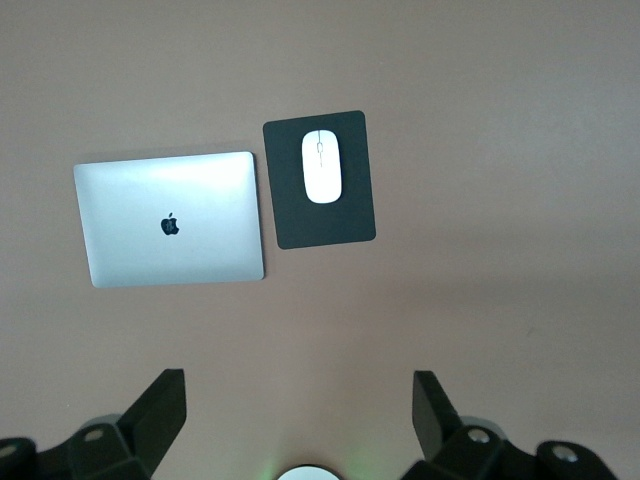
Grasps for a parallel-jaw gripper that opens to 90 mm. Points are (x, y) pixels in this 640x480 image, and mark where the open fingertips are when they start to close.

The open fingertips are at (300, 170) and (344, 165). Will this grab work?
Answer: Yes

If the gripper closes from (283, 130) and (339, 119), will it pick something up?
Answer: No

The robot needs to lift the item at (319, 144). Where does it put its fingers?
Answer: [[298, 170], [345, 166]]

